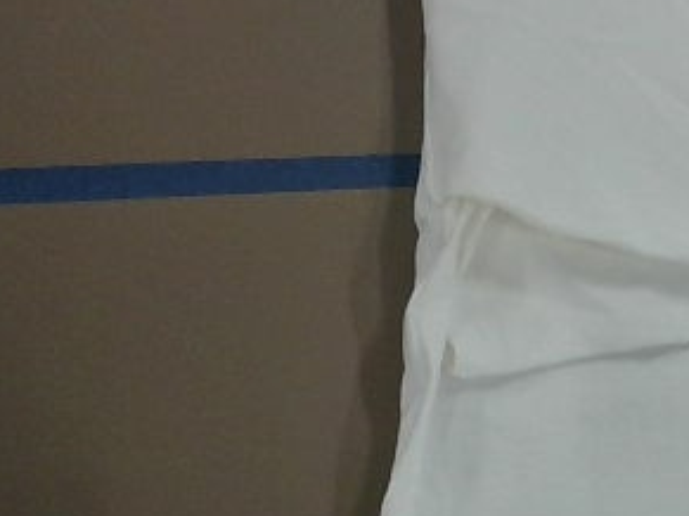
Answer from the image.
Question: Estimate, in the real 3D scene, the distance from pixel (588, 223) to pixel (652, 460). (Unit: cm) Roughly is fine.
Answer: ~7 centimetres

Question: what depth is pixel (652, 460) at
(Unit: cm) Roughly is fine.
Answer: ~31 centimetres

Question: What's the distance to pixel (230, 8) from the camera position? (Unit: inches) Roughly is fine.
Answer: ~13 inches

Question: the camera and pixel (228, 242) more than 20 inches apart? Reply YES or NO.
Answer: NO

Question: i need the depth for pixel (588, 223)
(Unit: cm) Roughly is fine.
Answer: ~33 centimetres

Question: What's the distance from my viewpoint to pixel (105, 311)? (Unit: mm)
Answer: ~297 millimetres

